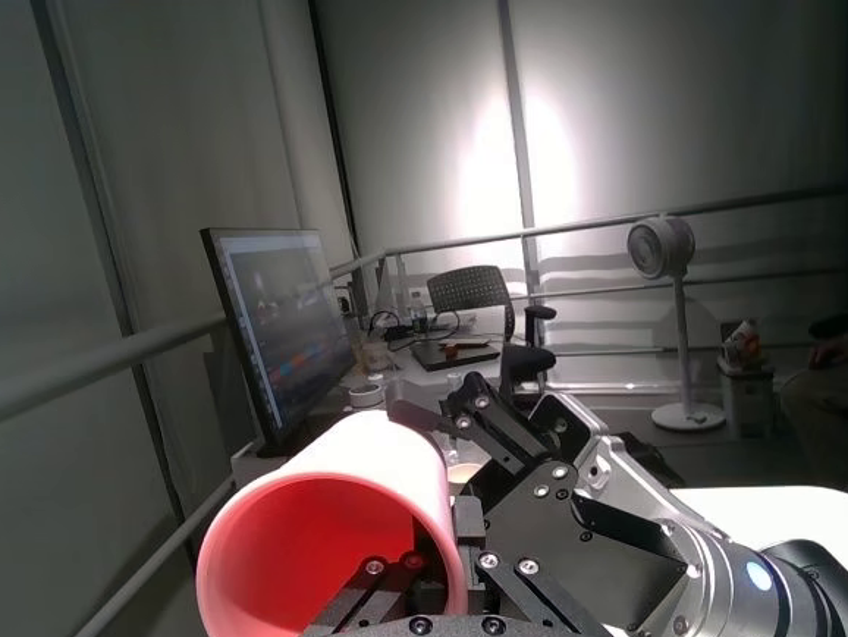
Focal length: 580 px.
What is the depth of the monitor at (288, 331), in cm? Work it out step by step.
Actual span ≈ 35.6 cm
Opposite edges: (258, 231), (312, 407)
Span in pixels = sqrt((312 - 258)^2 + (407 - 231)^2) = 184 px
Depth = focal length * actual span / span in pixels = 580 * 35.6 / 184 = 112.2 cm
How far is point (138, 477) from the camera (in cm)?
119.7
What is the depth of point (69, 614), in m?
0.976
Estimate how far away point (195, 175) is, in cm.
156.4
